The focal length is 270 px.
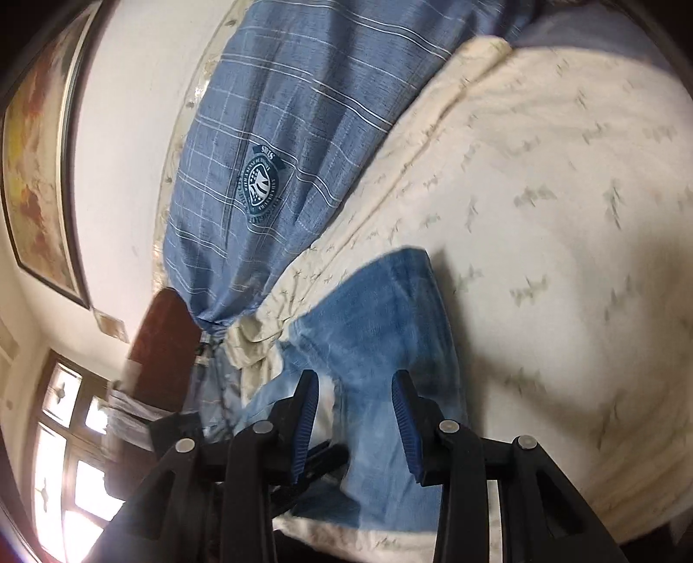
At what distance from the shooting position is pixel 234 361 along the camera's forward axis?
0.578 metres

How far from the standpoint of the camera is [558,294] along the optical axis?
0.103m

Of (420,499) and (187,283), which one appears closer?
(420,499)

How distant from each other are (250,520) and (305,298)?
0.454 metres

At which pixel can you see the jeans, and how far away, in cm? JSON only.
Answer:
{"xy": [381, 312], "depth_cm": 17.2}

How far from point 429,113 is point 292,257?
395 millimetres

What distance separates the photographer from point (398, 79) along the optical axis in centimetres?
27.6

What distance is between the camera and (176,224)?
1.933 ft

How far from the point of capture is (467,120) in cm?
18.8

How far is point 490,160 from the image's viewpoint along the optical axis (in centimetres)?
15.7

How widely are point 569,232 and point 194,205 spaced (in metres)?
0.708

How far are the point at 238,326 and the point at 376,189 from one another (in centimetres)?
44.7

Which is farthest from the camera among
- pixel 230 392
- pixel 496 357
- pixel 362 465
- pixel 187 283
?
pixel 187 283

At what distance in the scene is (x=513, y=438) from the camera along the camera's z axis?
0.343 ft

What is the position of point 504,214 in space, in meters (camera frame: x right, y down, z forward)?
(0.096, -0.057, 0.141)

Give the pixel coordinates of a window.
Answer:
[65, 454]

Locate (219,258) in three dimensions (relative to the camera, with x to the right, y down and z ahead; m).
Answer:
(-0.355, -0.125, 0.644)

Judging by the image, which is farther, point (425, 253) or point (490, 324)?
point (425, 253)

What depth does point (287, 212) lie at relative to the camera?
493 millimetres
